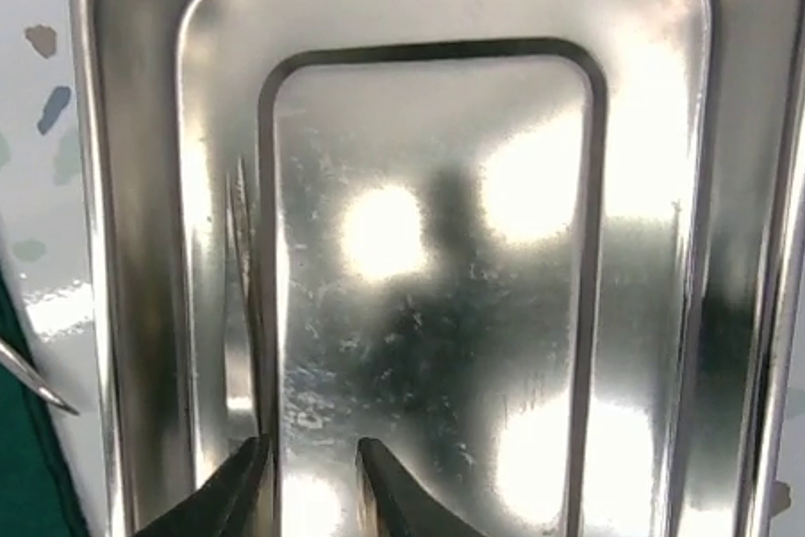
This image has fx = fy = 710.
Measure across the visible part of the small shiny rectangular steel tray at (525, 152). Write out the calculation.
Actual span: about 15.7 cm
Opposite edges: (100, 358), (786, 358)
Span in pixels = 786 - 100 = 686 px
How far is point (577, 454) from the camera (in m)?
0.20
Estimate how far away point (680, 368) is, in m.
0.19
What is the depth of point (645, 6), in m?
0.18
